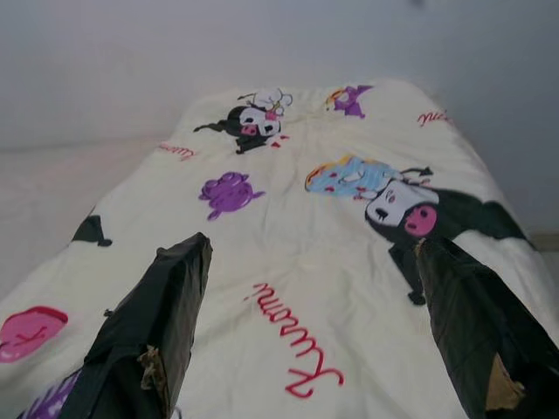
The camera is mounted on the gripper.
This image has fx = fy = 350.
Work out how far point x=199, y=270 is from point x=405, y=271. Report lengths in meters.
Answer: approximately 0.322 meters
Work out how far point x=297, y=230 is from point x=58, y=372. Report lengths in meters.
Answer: approximately 0.295 meters
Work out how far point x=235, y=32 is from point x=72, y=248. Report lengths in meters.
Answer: approximately 0.612 meters
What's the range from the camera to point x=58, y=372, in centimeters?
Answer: approximately 33.6 centimeters
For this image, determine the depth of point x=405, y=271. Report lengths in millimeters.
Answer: approximately 374 millimeters
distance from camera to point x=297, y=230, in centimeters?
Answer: approximately 46.8 centimeters
